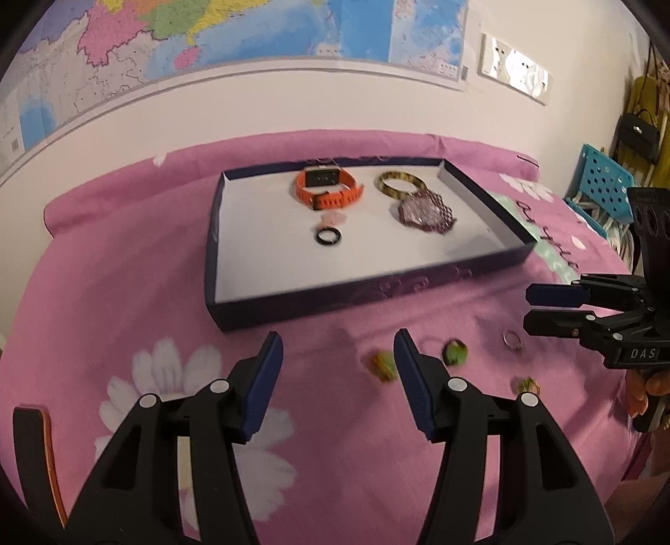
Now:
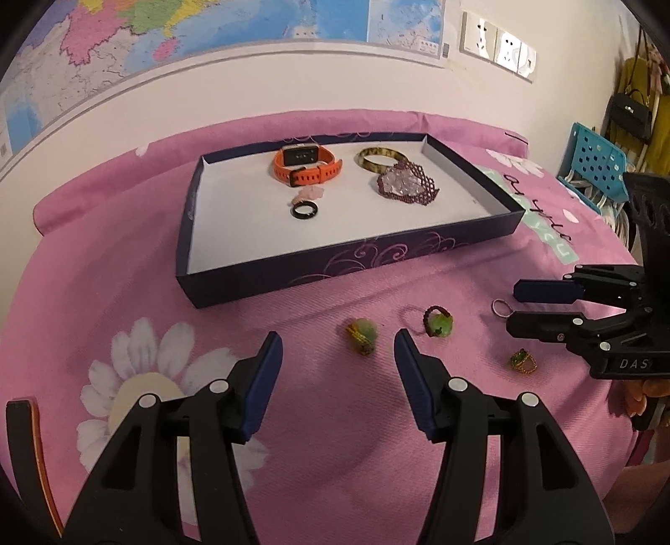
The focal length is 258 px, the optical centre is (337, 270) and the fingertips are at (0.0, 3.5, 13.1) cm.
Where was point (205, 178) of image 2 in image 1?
[226, 196]
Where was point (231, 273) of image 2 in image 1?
[263, 304]
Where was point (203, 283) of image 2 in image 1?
[231, 309]
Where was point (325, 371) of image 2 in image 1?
[351, 398]
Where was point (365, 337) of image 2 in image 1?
[389, 367]
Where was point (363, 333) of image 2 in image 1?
[387, 364]
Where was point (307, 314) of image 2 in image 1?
[332, 342]
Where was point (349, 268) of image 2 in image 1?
[373, 298]
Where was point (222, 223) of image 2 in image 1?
[246, 246]
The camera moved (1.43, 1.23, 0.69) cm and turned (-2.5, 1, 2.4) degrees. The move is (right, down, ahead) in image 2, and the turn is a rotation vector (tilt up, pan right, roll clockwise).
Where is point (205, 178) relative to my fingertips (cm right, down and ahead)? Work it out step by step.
Match in image 1: (226, 196)
Lens distortion: too large to triangulate
Depth ≈ 24.0 cm
Right of the camera ≈ -14.3 cm
Down from the camera ≈ -9.9 cm
Offset = (right, down, depth) - fingertips = (-14.3, -9.9, 24.0) - (0.0, 3.5, 13.1) = (-14.3, -13.4, 10.9) cm
Between the fingers? no
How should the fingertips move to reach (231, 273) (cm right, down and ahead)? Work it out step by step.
Match in image 1: (263, 304)
Lens distortion: too large to triangulate
Depth ≈ 13.7 cm
Right of the camera ≈ -6.0 cm
Down from the camera ≈ 0.2 cm
Offset = (right, down, depth) - fingertips = (-6.0, 0.2, 13.7) - (0.0, 3.5, 13.1) = (-6.0, -3.3, 0.6) cm
Between the fingers? no
